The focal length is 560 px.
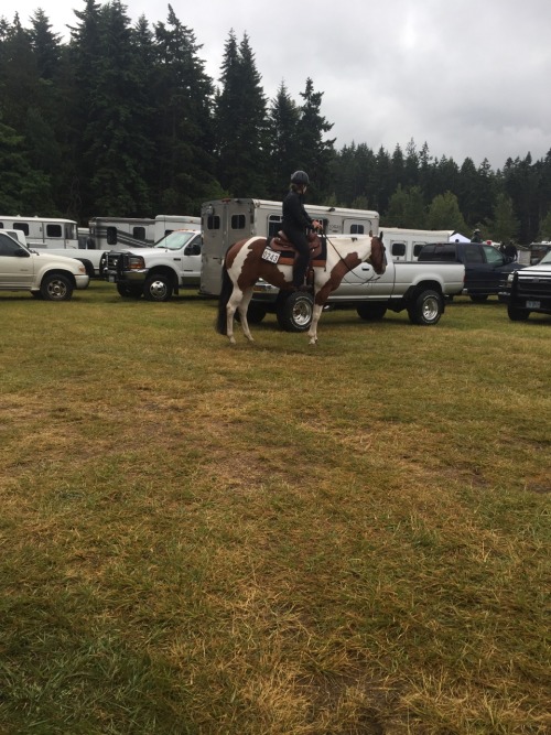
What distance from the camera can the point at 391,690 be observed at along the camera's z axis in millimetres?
2031

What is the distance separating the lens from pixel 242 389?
6.33 m

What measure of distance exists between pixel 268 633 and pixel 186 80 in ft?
198

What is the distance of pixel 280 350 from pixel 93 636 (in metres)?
6.84

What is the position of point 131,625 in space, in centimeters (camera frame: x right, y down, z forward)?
(-60, 107, 232)

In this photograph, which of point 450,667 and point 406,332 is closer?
point 450,667

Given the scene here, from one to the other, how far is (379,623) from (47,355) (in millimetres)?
6888

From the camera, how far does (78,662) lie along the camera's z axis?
2086mm

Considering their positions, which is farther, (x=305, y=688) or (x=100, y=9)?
(x=100, y=9)

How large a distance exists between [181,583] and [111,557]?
0.45 m

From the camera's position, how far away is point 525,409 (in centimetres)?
570

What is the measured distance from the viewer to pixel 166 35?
180 ft

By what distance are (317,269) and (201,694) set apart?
325 inches

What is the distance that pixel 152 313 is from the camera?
46.2 ft

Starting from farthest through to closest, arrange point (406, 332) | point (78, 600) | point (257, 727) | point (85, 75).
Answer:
1. point (85, 75)
2. point (406, 332)
3. point (78, 600)
4. point (257, 727)

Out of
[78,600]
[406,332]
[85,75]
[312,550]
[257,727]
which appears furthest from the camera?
[85,75]

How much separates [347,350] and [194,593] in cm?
685

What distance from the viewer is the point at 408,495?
360cm

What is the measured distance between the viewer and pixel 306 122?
220ft

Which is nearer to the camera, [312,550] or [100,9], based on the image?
[312,550]

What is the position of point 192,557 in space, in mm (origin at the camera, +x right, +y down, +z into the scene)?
(-416, 948, 2807)

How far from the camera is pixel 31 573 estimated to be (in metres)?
2.64

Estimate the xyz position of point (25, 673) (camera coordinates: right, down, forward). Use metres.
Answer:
(-0.90, 1.11, 2.03)
